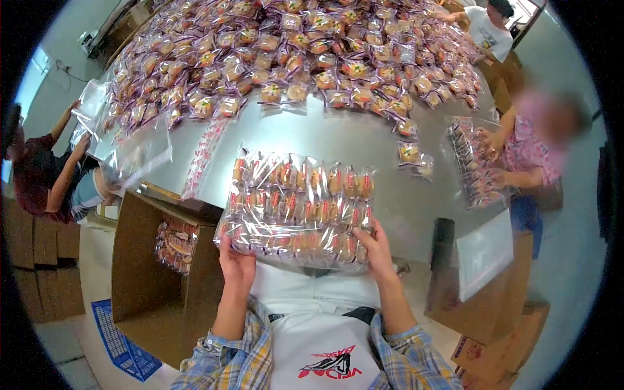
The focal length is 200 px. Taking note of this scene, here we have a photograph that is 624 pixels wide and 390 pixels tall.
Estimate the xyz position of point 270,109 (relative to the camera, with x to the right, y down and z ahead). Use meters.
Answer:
(-0.111, -0.248, 0.551)

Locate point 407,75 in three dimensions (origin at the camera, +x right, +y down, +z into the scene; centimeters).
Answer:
(36.3, -43.3, 57.4)

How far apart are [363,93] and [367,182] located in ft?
0.945

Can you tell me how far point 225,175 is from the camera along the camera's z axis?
500 millimetres

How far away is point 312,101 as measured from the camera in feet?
1.845

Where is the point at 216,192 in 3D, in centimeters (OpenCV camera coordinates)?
(-24.1, -0.1, 49.0)

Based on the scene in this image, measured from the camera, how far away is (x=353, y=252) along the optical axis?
1.309 feet

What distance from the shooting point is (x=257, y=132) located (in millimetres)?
533

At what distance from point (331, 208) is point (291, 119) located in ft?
0.943

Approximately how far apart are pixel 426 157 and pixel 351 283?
0.425m

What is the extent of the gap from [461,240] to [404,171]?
30.2 cm

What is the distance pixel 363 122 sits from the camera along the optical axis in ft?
1.832

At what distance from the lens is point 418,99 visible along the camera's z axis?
2.090 ft

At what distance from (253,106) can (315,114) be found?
18.7 cm

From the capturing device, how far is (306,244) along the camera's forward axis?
1.339 ft

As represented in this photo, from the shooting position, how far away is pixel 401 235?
507mm

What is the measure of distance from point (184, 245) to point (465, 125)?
1.150 meters

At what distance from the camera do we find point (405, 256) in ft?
1.623
